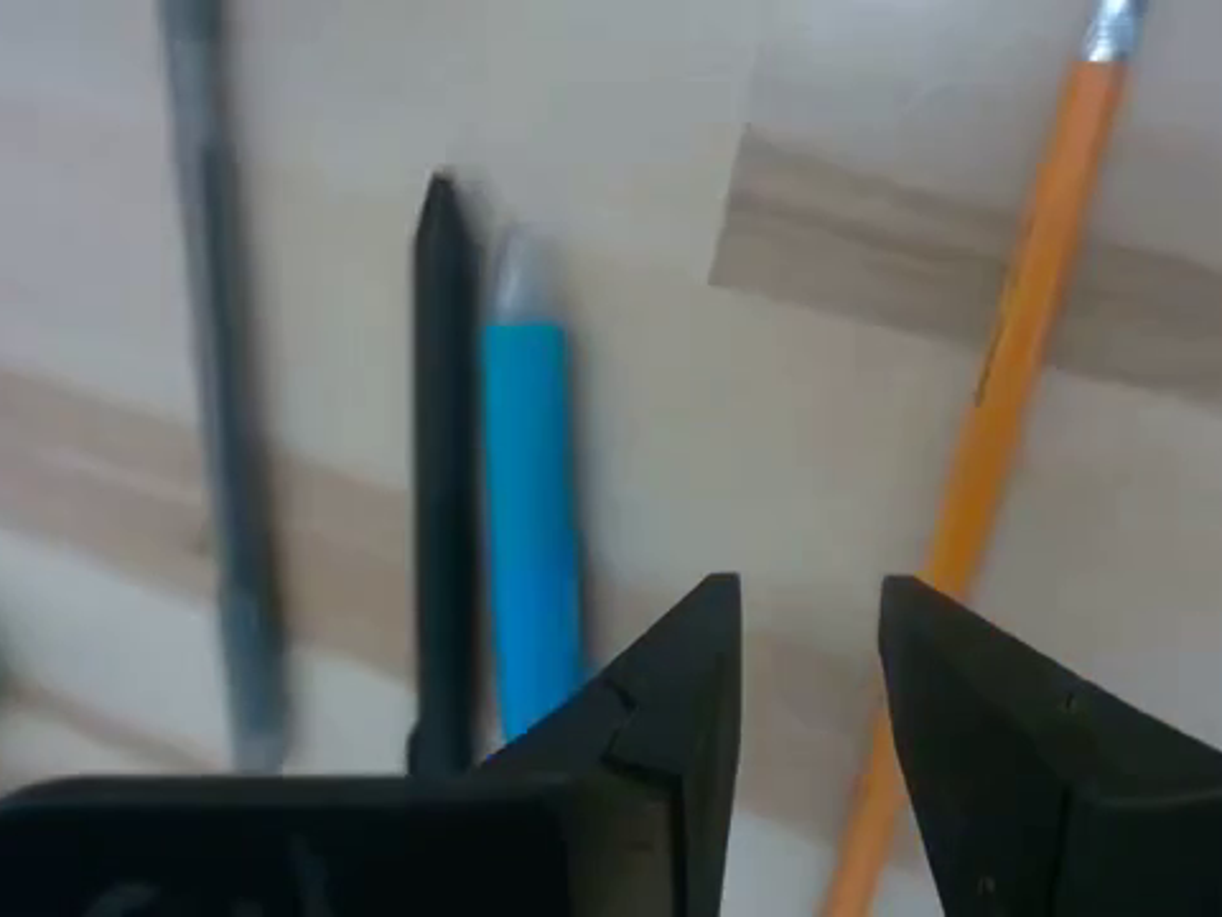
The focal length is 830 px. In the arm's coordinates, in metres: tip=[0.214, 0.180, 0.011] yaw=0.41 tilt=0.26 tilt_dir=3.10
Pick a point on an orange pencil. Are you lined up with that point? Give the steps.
Orange pencil: pixel (999, 383)
Spot straight below the gripper: (839, 536)
Offset right in the image ≈ 0.023 m
Offset up in the image ≈ 0.026 m
Image right, in the arm's axes = (cos(yaw), sin(yaw)) = (cos(0.41), sin(0.41)) = (0.917, 0.399)
Image up, in the arm's axes = (-sin(yaw), cos(yaw)) = (-0.399, 0.917)
Move = offset right × image right + offset up × image up = 0.023 × (0.917, 0.399) + 0.026 × (-0.399, 0.917) = (0.011, 0.033) m
New position = tip + move = (0.214, 0.180) + (0.011, 0.033) = (0.225, 0.213) m
Distance to move = √(0.011² + 0.033²) = 0.035 m
Lined up (within 0.02 m)? 0.035 ≥ 0.02, so no
